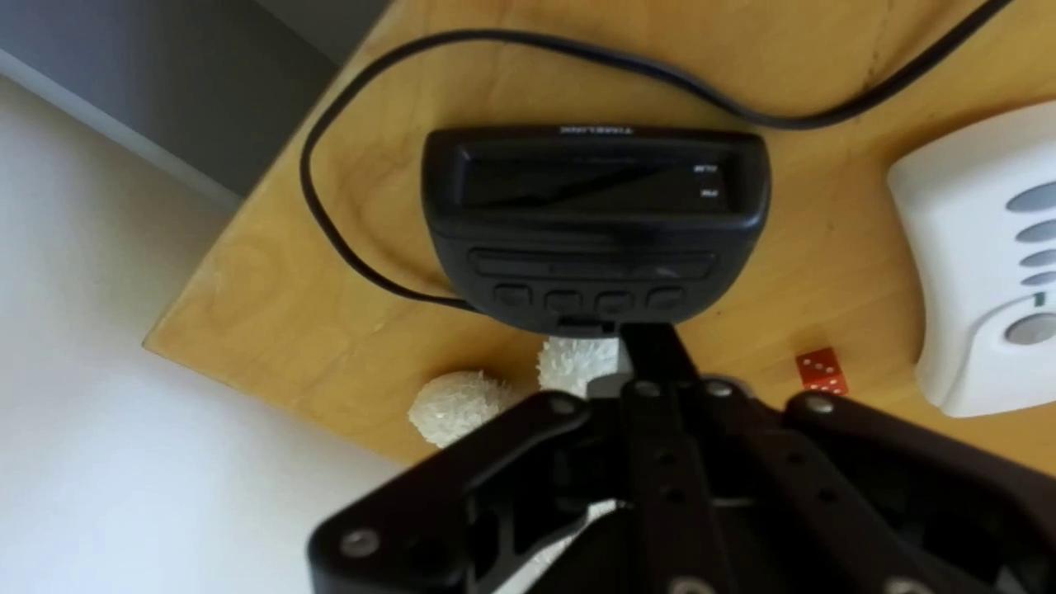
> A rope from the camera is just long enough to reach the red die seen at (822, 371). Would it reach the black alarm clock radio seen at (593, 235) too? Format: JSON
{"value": "yes"}
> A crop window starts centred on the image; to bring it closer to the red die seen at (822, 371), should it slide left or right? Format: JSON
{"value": "right"}
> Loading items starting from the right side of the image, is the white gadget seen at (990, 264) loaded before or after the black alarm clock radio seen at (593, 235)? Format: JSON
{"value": "before"}
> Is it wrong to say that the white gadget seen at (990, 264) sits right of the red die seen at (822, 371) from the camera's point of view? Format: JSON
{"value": "no"}
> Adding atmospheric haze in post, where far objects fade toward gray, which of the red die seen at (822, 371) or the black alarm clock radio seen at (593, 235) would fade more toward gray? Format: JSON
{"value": "the red die"}
